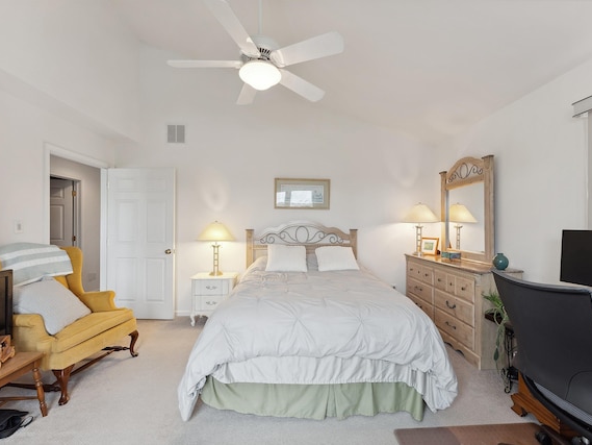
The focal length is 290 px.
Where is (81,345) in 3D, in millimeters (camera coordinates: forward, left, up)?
(2402, 1718, -986)

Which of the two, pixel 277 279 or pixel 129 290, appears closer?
pixel 277 279

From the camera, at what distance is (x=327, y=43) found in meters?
1.93

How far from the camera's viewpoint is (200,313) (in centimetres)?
390

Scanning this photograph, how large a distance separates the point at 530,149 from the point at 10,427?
4602 mm

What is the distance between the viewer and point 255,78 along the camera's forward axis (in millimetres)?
2125

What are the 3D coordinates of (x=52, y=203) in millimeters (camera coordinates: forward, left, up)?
(5006, 4054, 313)

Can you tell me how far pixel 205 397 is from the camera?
2071mm

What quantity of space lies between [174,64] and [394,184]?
336 cm

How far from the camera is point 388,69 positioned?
2987 mm

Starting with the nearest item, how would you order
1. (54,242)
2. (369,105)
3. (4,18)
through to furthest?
(4,18) < (369,105) < (54,242)

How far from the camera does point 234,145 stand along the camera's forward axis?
440 cm

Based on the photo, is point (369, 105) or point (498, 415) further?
point (369, 105)

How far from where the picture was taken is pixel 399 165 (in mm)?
4477

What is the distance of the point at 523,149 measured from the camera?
2.72 meters

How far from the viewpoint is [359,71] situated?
3.21 m

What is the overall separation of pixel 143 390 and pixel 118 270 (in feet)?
7.42

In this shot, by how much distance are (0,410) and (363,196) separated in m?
4.28

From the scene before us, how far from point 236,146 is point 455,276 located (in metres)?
3.38

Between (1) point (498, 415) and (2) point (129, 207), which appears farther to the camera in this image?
(2) point (129, 207)

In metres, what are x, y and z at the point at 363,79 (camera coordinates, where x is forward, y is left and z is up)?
(3.34, -0.79, 1.65)

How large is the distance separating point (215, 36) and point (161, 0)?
655 mm

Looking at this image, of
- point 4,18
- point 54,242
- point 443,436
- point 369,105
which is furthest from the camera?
point 54,242
